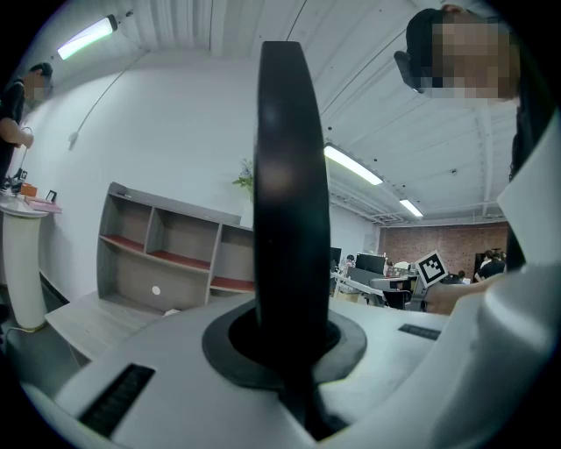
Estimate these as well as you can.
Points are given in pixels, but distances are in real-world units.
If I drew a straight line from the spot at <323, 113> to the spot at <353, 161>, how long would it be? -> 0.78 m
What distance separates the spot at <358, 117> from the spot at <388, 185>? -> 1.98 m
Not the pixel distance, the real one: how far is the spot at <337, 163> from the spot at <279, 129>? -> 2.91 m
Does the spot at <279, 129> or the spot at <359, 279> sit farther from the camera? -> the spot at <359, 279>
